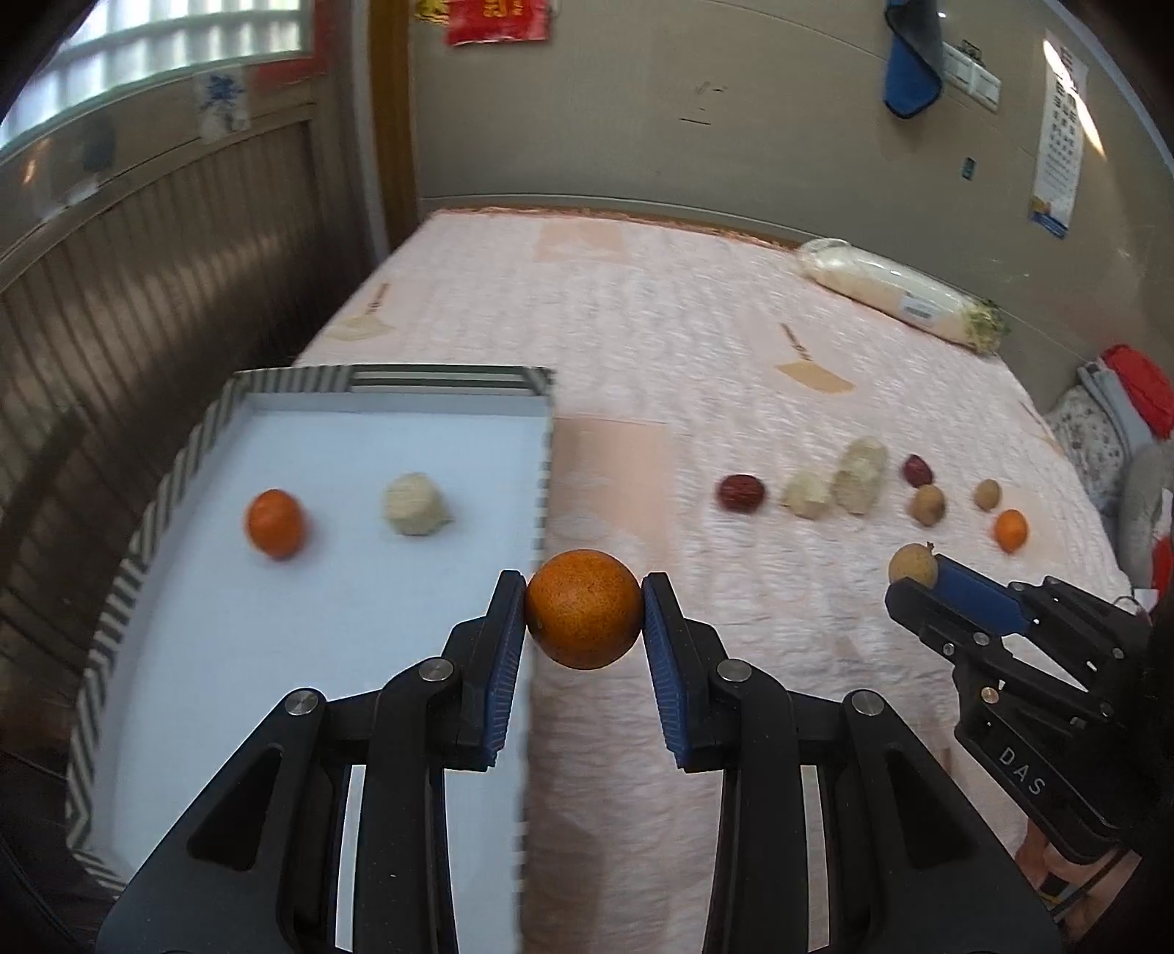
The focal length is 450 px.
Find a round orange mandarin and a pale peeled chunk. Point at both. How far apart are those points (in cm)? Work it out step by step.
Round orange mandarin: at (584, 610), depth: about 10.5 cm
Pale peeled chunk: at (415, 503), depth: about 20.3 cm
Offset in the image plane: about 8.1 cm
Depth offset = 20.3 - 10.5 = 9.8 cm
Straight-line distance = sqrt(offset in the image plane^2 + depth offset^2) = sqrt(8.1^2 + 9.8^2) = 12.7 cm
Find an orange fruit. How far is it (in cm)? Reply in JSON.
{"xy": [276, 523], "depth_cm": 18.3}
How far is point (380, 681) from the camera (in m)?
0.16
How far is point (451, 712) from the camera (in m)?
0.07
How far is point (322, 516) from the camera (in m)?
0.21
